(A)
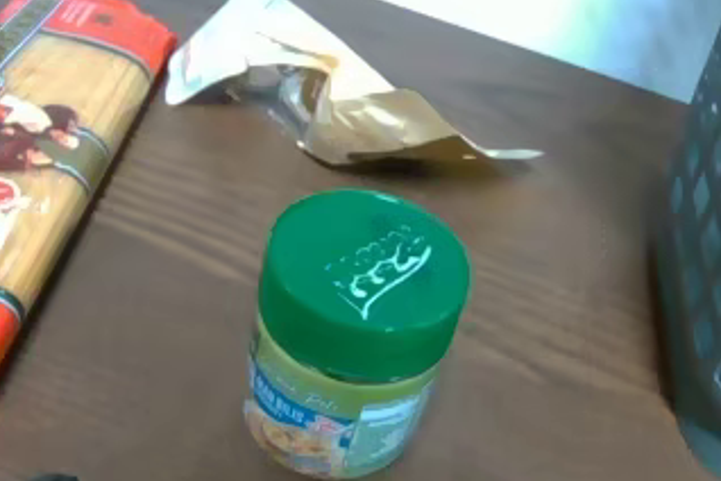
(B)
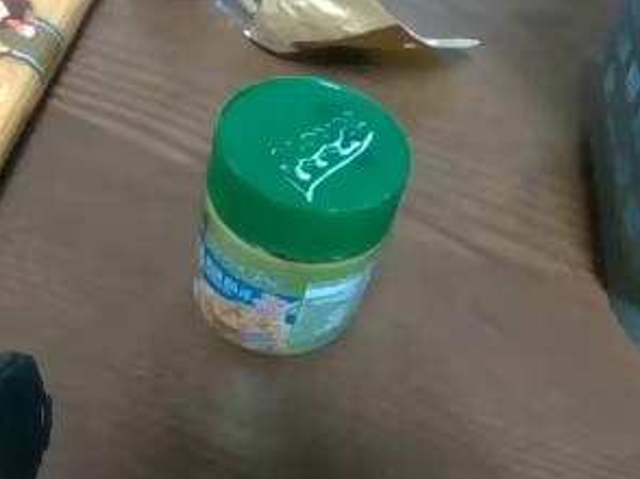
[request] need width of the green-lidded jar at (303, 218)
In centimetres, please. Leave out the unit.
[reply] 6.0
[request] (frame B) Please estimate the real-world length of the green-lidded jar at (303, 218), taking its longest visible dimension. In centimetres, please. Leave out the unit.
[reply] 10.1
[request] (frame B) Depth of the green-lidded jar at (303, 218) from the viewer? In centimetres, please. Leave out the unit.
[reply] 21.1
